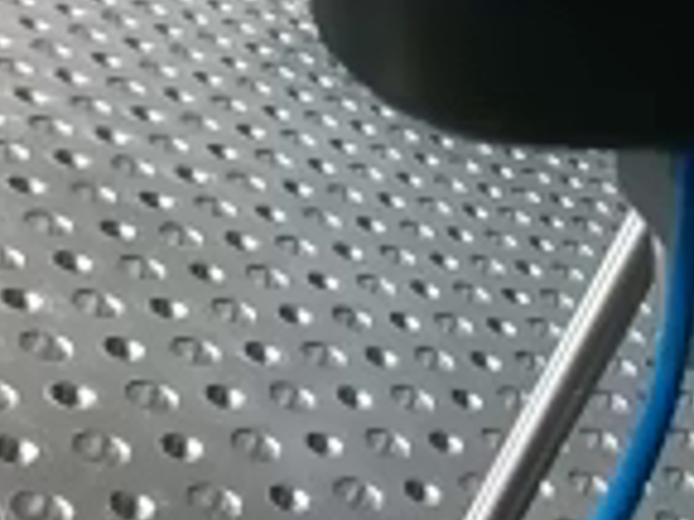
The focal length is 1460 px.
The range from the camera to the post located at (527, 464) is 20.4 cm.
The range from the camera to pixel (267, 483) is 25.7 cm.
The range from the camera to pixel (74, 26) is 40.6 cm.
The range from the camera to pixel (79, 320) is 28.1 cm.
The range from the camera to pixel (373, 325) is 32.1 cm.
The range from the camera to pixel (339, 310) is 32.4 cm.
